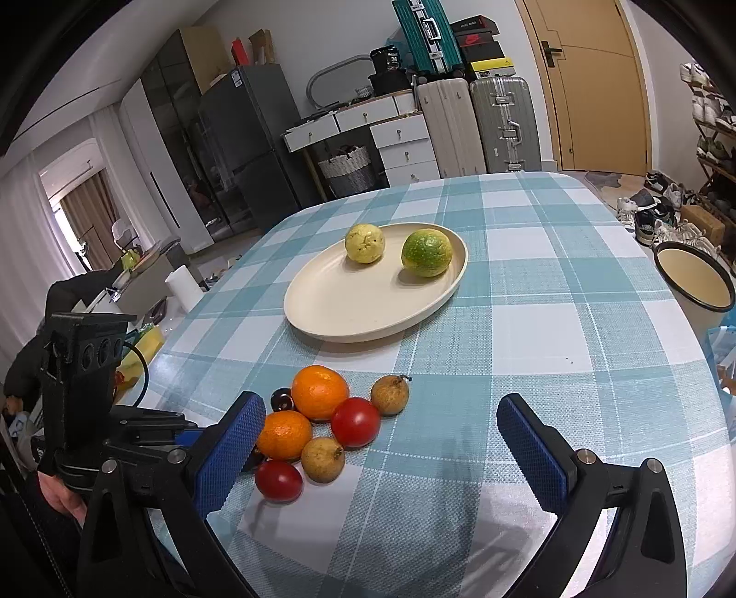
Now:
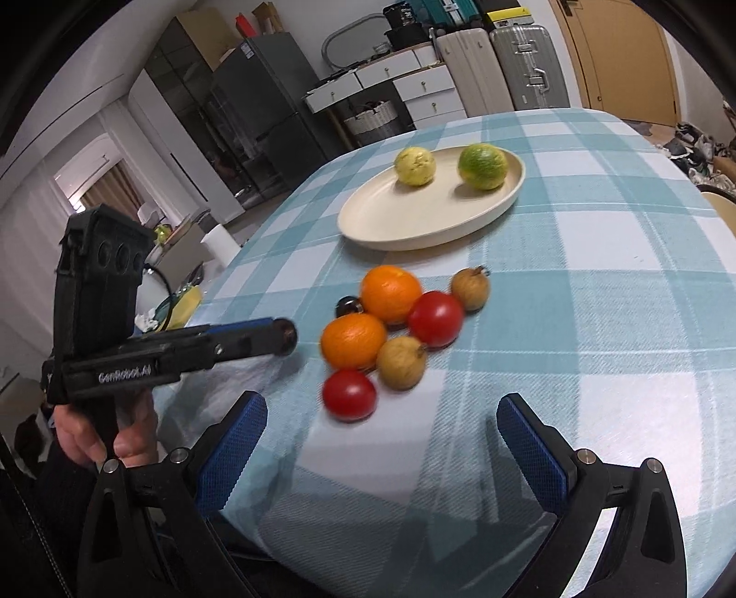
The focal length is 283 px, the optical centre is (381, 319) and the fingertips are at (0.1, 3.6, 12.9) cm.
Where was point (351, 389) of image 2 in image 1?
[280, 478]
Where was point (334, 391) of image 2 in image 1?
[266, 478]
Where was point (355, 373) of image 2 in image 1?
[284, 463]
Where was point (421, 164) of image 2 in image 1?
[369, 244]
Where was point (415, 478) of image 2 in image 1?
[331, 554]
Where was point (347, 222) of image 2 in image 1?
[293, 303]
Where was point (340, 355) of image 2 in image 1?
[271, 448]
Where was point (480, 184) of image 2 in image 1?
[422, 272]
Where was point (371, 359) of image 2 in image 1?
[297, 453]
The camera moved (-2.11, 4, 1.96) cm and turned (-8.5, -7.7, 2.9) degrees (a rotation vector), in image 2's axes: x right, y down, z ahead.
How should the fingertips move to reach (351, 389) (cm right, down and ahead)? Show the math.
Same point in image 1: (280, 478)
Lens distortion: too large to triangulate
Estimated depth ≈ 14.1 cm
Right of the camera = (x - centre x) × depth / focal length = (351 - 381) × 14.1 / 283 = -1.5 cm
Down from the camera = (y - centre y) × depth / focal length = (389 - 319) × 14.1 / 283 = 3.5 cm
Offset = (right, down, depth) - fingertips = (-1.5, 3.5, 14.1) - (0.1, 3.6, 12.9) = (-1.6, -0.1, 1.2) cm
Would the fingertips close on that exact spot? maybe
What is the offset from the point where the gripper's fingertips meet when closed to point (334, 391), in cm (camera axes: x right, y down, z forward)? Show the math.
Same point in image 1: (266, 478)
Lens distortion: too large to triangulate
Estimated depth ≈ 14.3 cm
Right of the camera ≈ -2.4 cm
Down from the camera ≈ 3.8 cm
Offset = (right, down, depth) - fingertips = (-2.4, 3.8, 14.3) - (0.1, 3.6, 12.9) = (-2.5, 0.2, 1.4) cm
Would the fingertips close on that exact spot? maybe
